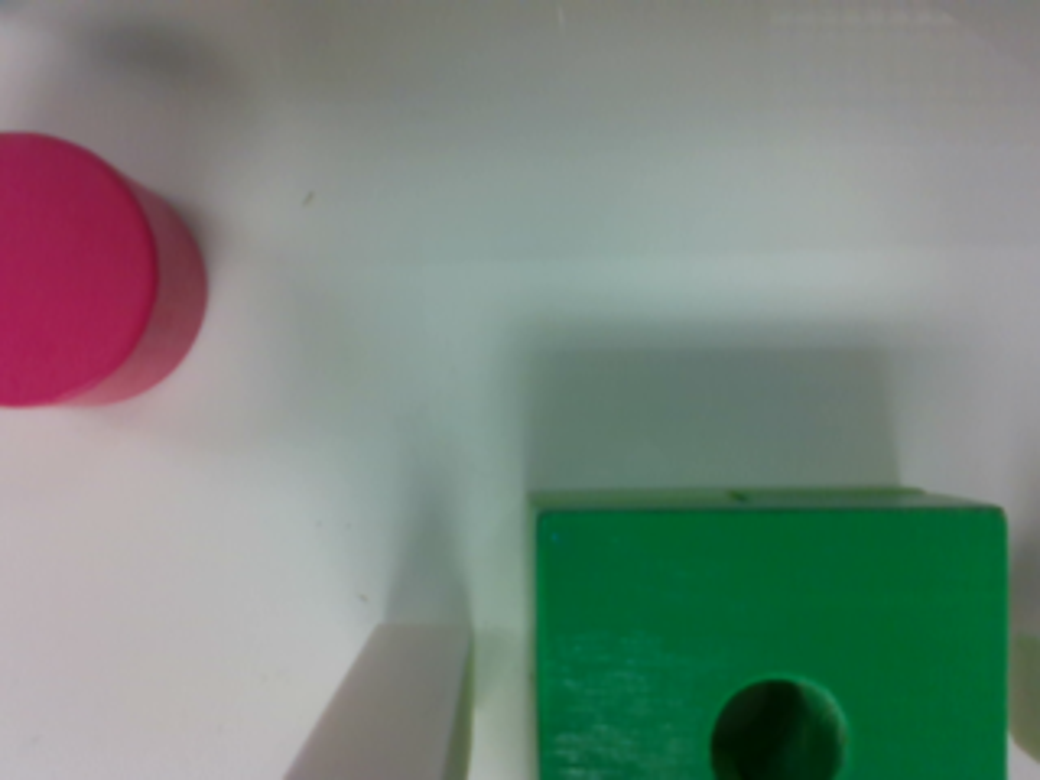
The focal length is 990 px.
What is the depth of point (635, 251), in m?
0.155
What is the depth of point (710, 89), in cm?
15.5
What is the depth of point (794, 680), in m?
0.125
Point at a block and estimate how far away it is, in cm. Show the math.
Location: (758, 635)
Opposite edges: (537, 635), (1005, 635)
Size in the image = 1005 - 537 = 468 px
Real size ≈ 5.9 cm
Distance from the camera = focal length · real size / size in the image = 990 · 5.9 / 468 = 12.5 cm
